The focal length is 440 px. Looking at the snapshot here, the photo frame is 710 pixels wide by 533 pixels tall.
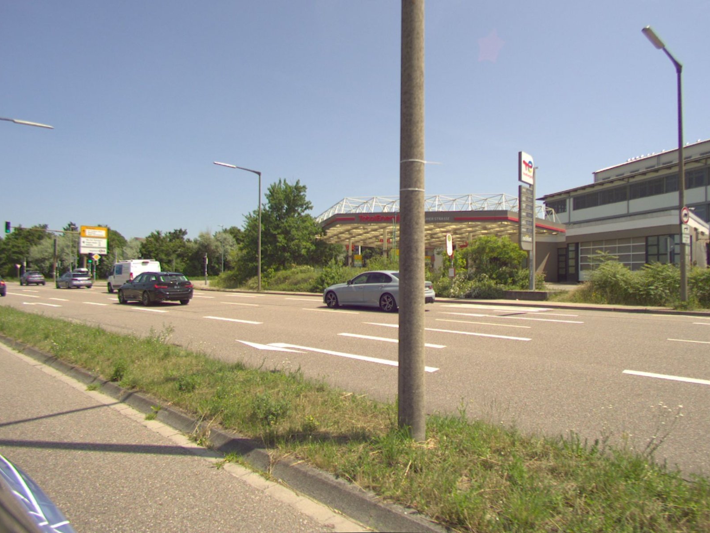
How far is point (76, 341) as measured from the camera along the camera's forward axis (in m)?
8.31

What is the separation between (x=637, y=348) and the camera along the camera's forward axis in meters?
7.65

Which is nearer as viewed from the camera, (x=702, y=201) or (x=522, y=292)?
(x=522, y=292)

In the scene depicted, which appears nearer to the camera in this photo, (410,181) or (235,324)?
(410,181)

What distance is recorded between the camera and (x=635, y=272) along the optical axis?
58.6 feet

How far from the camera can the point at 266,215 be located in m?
38.4

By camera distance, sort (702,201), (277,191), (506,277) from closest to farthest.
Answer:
(506,277) < (277,191) < (702,201)

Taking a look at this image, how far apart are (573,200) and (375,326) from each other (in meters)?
65.5

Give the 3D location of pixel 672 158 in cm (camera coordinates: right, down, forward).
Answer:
(4220, -1390, 5695)

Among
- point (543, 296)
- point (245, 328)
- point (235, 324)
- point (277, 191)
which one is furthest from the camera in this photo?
point (277, 191)

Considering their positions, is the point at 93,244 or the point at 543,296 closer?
the point at 543,296

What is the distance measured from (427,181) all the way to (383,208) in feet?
126

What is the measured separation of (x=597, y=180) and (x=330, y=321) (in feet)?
229

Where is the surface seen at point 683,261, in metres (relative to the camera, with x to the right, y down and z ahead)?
(19.82, -0.30, 25.83)

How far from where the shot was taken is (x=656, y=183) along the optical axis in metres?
53.4

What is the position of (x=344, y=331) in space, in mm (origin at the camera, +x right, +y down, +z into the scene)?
(-250, 1512, 10618)

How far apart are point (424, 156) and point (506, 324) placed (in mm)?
9050

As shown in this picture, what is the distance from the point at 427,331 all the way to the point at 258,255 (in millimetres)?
29261

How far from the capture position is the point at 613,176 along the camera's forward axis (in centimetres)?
6567

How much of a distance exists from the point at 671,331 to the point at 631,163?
64.4 m

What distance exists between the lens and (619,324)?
11131mm

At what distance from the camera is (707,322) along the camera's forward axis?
11443 millimetres

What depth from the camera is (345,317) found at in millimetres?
13895
